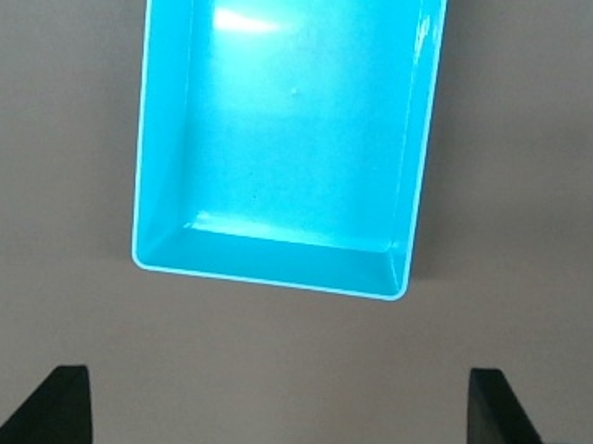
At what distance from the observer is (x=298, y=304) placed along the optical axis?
67.3cm

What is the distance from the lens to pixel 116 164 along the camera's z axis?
2.146ft

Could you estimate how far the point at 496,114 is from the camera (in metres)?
0.60

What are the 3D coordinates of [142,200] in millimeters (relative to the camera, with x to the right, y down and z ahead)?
(-134, -20, 565)

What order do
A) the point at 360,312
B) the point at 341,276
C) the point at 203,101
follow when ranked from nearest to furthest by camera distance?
the point at 341,276 < the point at 203,101 < the point at 360,312

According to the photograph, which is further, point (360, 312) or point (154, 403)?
point (154, 403)

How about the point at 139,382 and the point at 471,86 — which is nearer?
the point at 471,86

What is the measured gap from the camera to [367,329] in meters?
0.67

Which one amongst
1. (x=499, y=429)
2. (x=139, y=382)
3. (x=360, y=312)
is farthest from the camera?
(x=139, y=382)

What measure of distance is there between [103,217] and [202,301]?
5.30 inches

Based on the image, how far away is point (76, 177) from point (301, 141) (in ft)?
0.77

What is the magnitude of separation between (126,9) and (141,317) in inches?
12.54

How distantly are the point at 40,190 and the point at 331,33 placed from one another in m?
0.34

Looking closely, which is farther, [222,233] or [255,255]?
[222,233]

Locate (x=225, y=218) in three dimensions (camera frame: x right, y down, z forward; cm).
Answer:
(-7.2, -0.4, 65.7)

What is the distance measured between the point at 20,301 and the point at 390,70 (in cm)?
46.0

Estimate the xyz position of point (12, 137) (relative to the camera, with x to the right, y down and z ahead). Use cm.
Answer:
(-29.0, -8.7, 65.8)

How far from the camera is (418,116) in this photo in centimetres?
56.5

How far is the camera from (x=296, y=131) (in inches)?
24.68

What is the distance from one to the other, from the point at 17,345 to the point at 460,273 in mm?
480

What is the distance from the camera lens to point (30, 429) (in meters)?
0.13

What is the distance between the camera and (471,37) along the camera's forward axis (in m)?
0.59

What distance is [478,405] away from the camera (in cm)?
14.3
